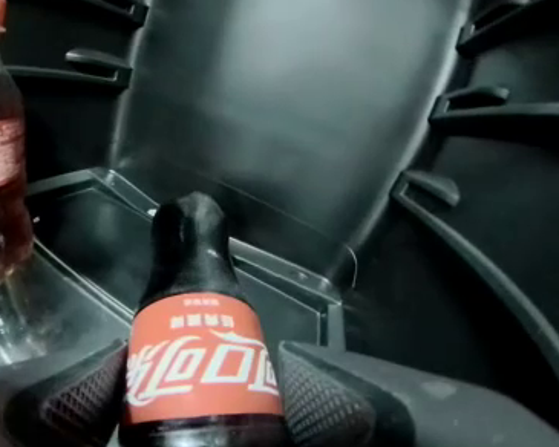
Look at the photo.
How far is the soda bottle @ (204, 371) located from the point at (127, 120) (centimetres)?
26.7
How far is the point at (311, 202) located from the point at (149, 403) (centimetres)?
20.5
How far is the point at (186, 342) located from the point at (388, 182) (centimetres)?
21.5
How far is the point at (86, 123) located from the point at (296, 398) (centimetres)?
28.2
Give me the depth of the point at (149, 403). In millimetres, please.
52
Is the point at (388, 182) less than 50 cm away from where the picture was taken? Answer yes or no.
Yes
